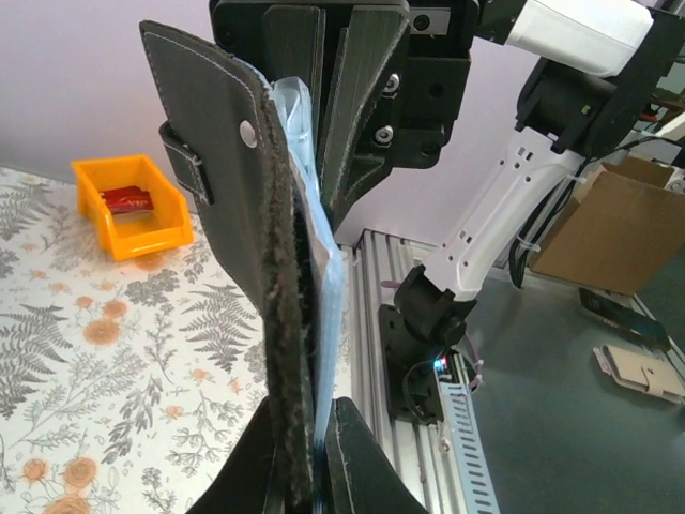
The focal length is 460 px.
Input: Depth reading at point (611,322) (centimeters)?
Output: Around 87.6 centimetres.
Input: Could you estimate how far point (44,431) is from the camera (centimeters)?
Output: Around 42.8 centimetres.
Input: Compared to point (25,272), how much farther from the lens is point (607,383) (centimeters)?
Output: Around 18.3 centimetres.
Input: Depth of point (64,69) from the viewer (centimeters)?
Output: Around 70.4 centimetres.
